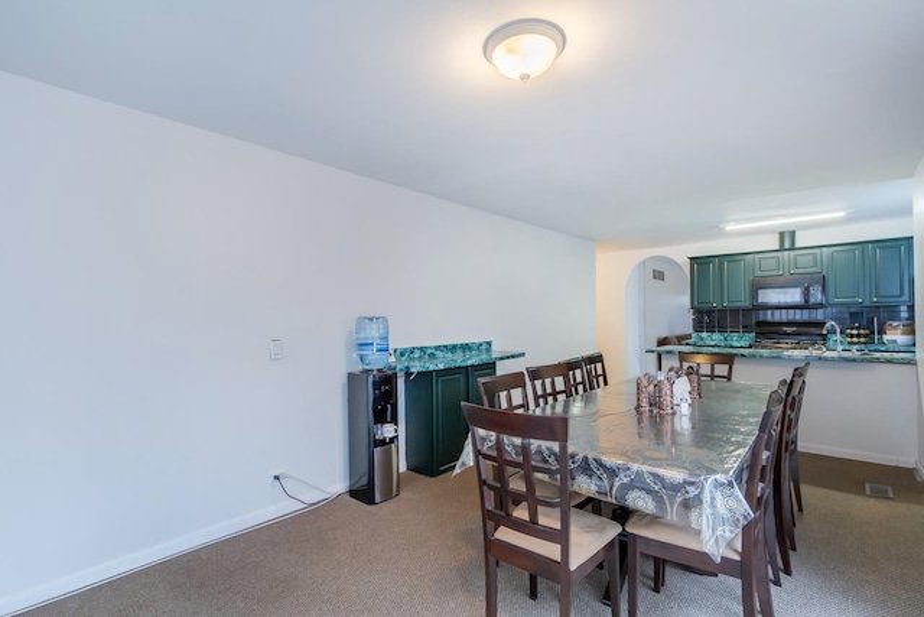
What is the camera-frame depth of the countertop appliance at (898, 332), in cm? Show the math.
Edges: (883, 334), (914, 334)
Physical size parallel to the image plane: about 36.9 cm
Size in pixels = 914 - 883 = 31 px
Focal length: about 460 px
Distance = focal length * physical size / size in pixels = 460 * 36.9 / 31 = 547.5 cm
